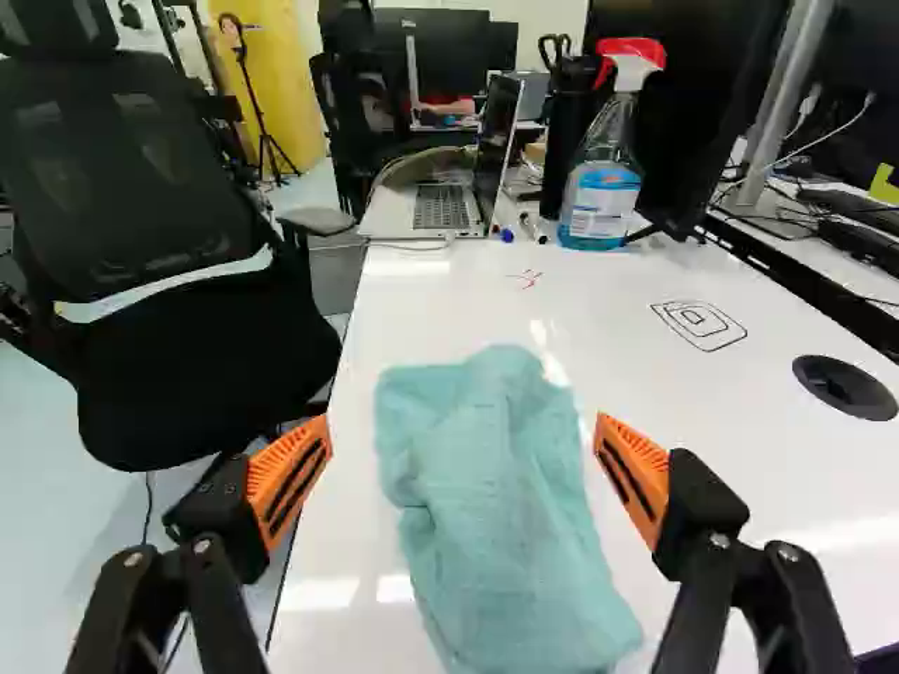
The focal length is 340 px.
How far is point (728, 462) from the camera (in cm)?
26.4
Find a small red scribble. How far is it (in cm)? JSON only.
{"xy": [527, 280], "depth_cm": 48.5}
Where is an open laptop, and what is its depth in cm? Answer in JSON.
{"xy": [441, 208], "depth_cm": 67.5}
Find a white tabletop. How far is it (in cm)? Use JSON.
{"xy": [676, 421], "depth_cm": 29.5}
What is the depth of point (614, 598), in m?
0.186
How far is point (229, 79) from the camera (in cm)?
294.6
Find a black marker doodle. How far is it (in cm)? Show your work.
Location: (701, 325)
Opposite edges: (665, 300), (730, 343)
Apparent span = sqrt((730 - 665)**2 + (343 - 300)**2) = 78 px
Physical span ~ 9.1 cm
Distance = focal length * physical span / apparent span = 340 * 9.1 / 78 = 39.7 cm
